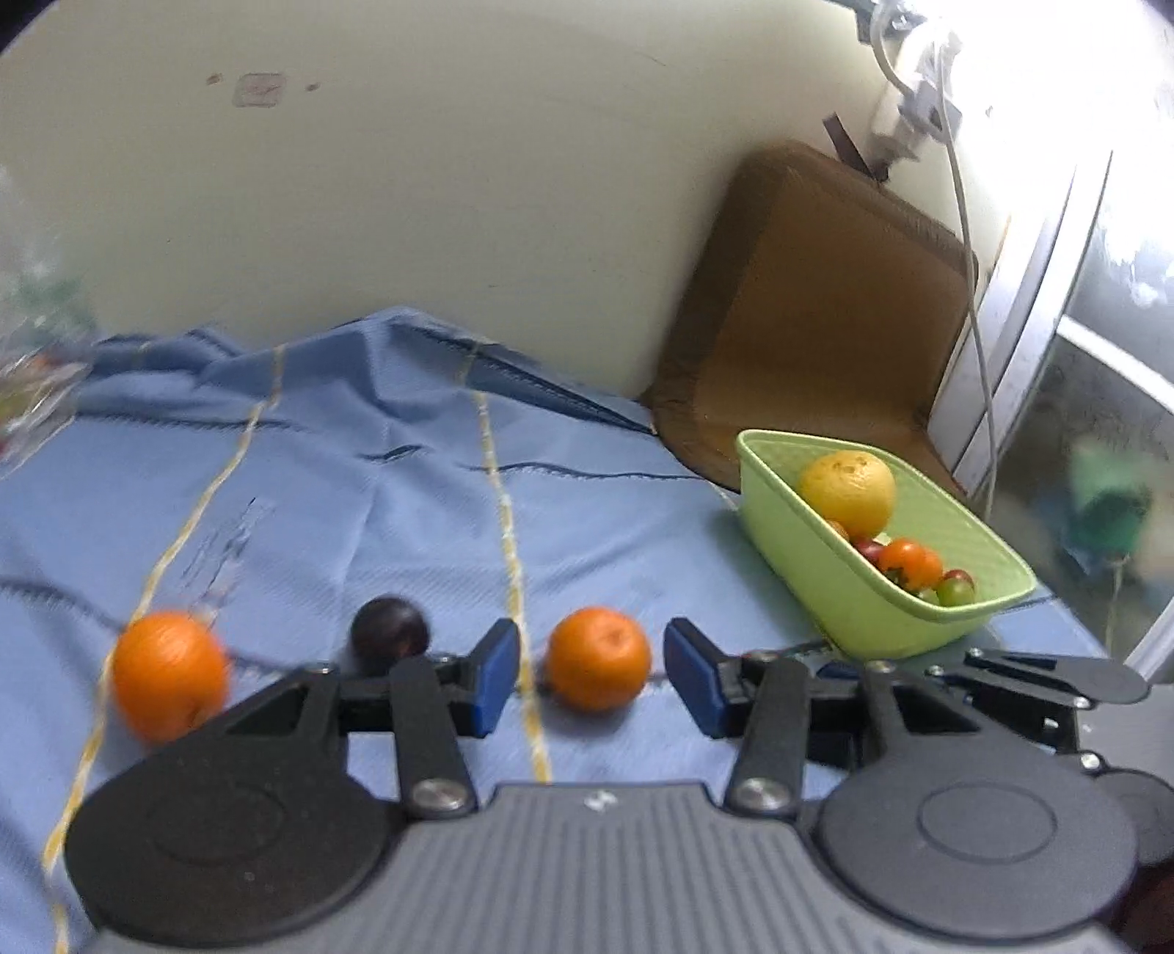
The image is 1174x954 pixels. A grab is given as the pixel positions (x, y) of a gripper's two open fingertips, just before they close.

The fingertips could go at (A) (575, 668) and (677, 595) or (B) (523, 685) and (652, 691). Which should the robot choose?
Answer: B

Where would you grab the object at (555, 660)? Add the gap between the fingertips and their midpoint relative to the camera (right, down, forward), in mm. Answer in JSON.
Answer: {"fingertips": [[517, 648], [665, 705]], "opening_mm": 59, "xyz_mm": [-4, 64, 194]}

